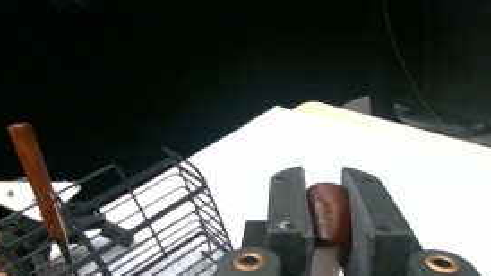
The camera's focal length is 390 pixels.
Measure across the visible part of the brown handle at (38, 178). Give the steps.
True size ≈ 10.4 cm
Edges: (18, 124), (63, 241)
Apparent size = sqrt((63 - 18)^2 + (241 - 124)^2) = 125 px
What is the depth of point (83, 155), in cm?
105.2
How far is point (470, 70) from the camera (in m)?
1.530
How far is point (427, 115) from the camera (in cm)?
174.1
